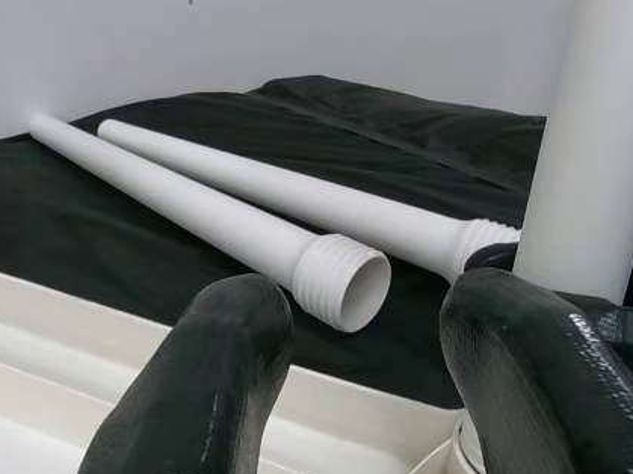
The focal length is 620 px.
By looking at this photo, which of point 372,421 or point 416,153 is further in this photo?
point 416,153

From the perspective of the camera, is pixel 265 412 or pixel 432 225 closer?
pixel 265 412

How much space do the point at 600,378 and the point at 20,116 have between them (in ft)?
2.123

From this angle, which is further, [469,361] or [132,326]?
[132,326]

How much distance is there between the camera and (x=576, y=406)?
62mm

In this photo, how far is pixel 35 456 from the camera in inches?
11.42

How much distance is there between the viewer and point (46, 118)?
623 mm

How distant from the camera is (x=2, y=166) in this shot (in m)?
0.567

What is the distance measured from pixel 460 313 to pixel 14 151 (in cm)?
60.3

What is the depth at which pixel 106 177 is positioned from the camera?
1.782 ft

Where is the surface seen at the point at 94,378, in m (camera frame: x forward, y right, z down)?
(0.329, -0.120, 0.077)

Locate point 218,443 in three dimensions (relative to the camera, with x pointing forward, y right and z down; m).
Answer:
(0.060, -0.010, 0.020)

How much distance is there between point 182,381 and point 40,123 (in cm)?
62.5

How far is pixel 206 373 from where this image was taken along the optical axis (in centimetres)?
6.7

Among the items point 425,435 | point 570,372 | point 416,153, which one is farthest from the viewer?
point 416,153

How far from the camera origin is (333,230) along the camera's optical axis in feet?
1.560

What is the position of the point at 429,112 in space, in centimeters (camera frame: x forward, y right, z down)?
(77.5, 14.2, -15.5)

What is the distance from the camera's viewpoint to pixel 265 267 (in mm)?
412

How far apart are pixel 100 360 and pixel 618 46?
0.950 ft

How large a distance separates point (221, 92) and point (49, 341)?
507 mm

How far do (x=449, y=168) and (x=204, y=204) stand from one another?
31.3cm

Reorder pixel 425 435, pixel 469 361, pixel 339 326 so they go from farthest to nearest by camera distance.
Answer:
pixel 339 326 > pixel 425 435 > pixel 469 361

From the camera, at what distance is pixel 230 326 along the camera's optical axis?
77mm
